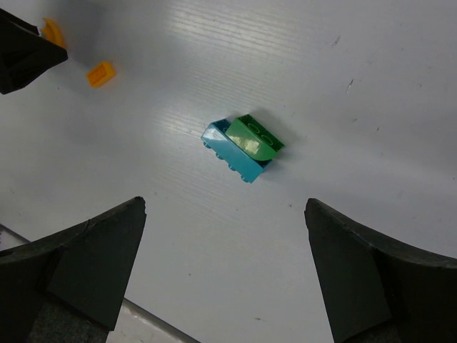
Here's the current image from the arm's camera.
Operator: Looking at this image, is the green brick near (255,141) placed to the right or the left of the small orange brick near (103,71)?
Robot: right
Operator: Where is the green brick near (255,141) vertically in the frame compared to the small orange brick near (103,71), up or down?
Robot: down
